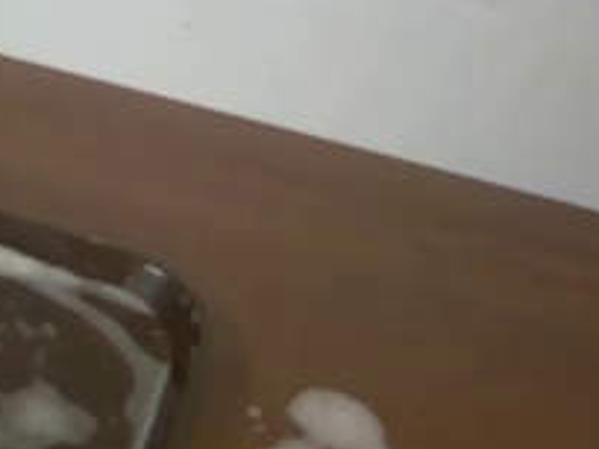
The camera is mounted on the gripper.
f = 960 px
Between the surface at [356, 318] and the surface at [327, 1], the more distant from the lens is the surface at [327, 1].
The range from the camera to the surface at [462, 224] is 59 cm.
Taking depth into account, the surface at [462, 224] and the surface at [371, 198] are 5 cm apart.
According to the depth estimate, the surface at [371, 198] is 58 cm from the camera.
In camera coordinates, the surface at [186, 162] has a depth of 56 cm.
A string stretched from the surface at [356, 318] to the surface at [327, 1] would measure 23 cm.
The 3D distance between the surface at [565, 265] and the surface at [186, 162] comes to 22 cm.
